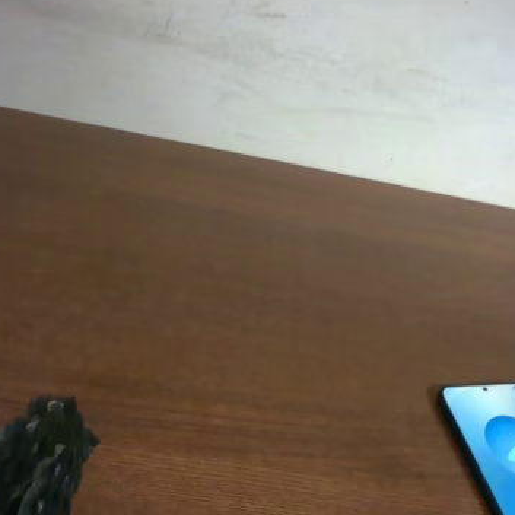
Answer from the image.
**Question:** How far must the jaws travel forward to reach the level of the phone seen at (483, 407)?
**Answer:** 17.5 centimetres

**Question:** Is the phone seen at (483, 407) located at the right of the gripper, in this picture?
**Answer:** yes

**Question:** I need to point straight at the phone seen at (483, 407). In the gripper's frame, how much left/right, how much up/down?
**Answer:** right by 11.8 centimetres / down by 16.6 centimetres

